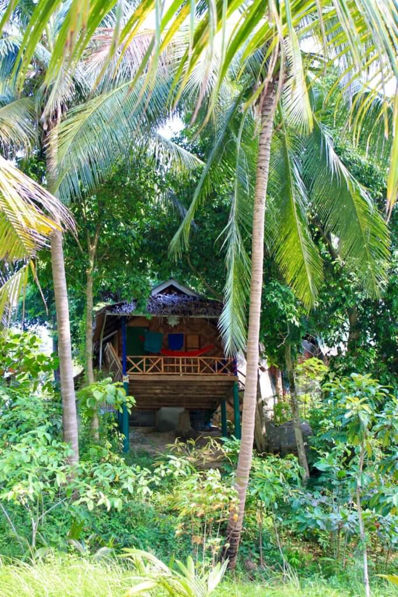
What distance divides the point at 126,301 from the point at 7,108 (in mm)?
5858

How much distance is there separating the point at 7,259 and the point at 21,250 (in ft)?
0.85

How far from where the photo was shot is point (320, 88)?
382 inches

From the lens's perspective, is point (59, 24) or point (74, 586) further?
point (59, 24)

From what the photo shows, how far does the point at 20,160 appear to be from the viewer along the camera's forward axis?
10656 millimetres

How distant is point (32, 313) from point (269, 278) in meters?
8.82

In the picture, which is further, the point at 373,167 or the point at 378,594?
the point at 373,167

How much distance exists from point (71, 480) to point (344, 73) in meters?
5.94

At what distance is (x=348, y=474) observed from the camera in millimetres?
9031

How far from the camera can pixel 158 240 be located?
13.1 metres

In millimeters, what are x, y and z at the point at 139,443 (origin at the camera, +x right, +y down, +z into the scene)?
(-1623, 3971, 16203)

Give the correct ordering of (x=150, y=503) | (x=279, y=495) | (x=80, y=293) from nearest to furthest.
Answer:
(x=279, y=495) < (x=150, y=503) < (x=80, y=293)

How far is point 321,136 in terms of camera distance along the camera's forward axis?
955cm

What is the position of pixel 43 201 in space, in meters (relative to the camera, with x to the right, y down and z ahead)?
(-0.89, -0.55, 3.38)

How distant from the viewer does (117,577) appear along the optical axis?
16.0 ft

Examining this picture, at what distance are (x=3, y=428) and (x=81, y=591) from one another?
3762 millimetres

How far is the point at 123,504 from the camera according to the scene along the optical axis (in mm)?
9023

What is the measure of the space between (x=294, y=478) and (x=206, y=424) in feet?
35.7

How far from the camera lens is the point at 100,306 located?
17.0 m

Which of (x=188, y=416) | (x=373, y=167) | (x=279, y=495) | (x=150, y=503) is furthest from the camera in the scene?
(x=188, y=416)

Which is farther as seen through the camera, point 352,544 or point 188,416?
point 188,416

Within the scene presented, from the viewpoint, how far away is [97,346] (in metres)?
17.3

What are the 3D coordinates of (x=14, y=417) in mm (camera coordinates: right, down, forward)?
(-2391, 1540, 7703)
